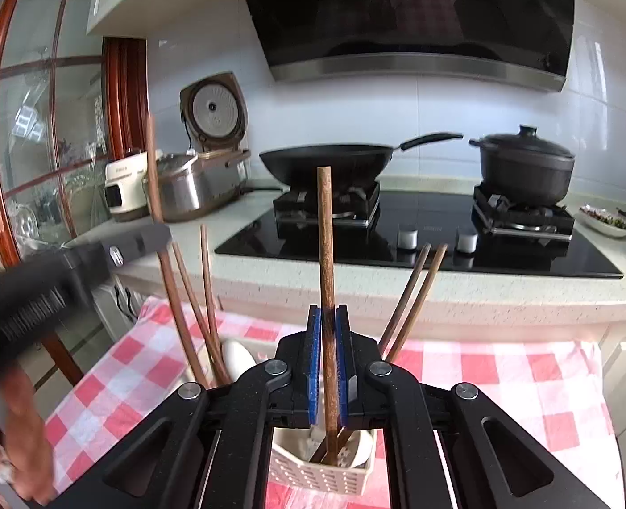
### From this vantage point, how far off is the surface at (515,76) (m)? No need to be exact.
~0.49 m.

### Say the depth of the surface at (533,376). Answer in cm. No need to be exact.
~27 cm.

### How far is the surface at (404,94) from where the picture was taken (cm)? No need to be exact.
~71 cm.

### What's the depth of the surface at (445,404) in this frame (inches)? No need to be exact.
~3 in.

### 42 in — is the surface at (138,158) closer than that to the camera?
Yes.

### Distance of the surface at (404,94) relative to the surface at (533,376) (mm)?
~806 mm.

